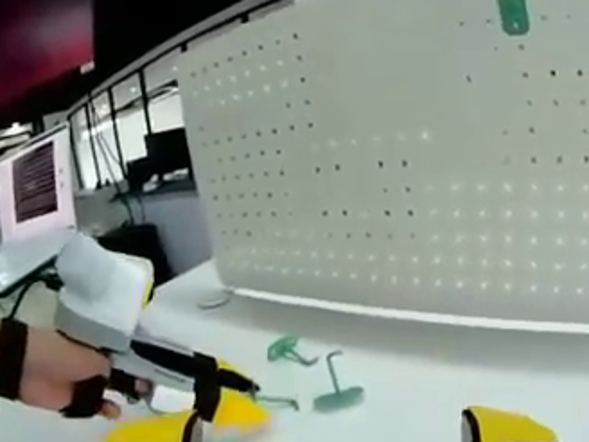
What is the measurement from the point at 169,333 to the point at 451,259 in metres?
0.374

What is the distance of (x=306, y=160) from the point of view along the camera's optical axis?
1.422 feet

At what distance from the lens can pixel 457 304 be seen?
0.376 metres

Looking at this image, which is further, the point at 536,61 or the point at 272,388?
the point at 272,388

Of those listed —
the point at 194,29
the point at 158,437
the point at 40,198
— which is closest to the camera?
the point at 158,437

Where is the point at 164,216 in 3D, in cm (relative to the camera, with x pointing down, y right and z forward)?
(-3.6, -89.3, 250.2)

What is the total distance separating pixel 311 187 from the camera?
1.445ft

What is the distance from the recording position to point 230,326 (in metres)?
0.480

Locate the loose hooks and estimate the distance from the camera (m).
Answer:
(333, 394), 0.314 m

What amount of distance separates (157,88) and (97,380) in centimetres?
523.0

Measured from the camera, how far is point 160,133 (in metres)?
2.867

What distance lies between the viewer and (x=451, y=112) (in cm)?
32.2

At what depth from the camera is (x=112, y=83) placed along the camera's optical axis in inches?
202.07

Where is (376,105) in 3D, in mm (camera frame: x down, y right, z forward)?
(-117, 80, 364)

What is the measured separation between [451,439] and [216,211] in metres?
0.431

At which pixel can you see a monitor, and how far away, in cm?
[45, 191], 72.2 cm

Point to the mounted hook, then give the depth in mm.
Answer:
[514, 9], 256 mm

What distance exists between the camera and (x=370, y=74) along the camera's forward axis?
35.7cm

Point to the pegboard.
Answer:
(507, 153)

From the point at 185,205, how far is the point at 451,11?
7.326 feet

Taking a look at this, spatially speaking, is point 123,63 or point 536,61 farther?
point 123,63
